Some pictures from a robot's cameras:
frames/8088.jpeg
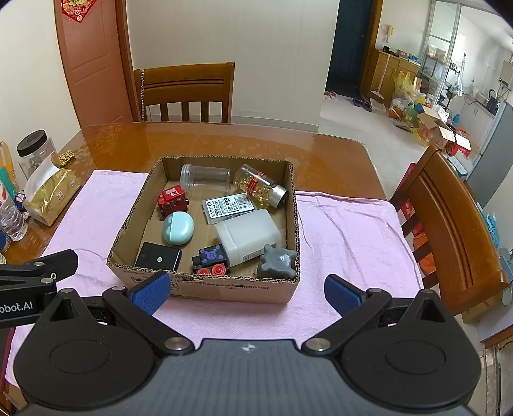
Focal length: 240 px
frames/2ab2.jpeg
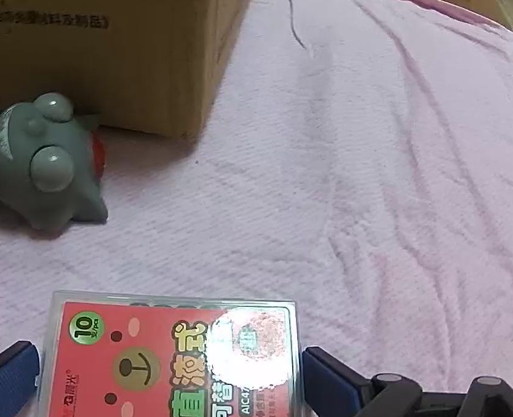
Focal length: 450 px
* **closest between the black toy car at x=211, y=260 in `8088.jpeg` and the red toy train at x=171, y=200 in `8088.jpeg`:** the black toy car
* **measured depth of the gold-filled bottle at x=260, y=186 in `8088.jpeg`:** 39.9 cm
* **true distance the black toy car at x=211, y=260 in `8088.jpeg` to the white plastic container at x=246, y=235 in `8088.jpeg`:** 5.9 cm
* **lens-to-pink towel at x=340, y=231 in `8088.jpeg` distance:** 41.0 cm
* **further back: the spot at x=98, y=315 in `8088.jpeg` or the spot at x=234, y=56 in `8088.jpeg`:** the spot at x=234, y=56 in `8088.jpeg`
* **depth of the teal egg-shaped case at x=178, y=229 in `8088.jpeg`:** 35.5 cm
